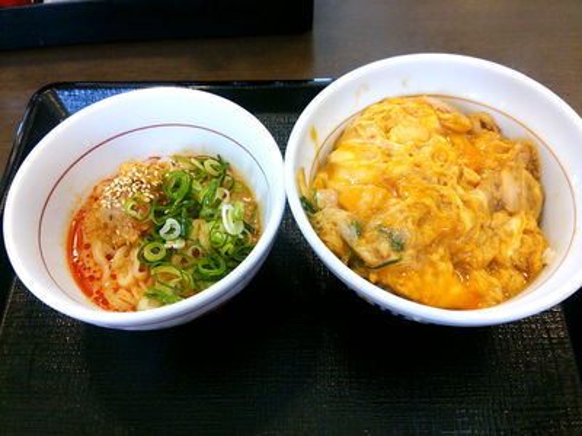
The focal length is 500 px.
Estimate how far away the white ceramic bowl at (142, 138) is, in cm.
28.9
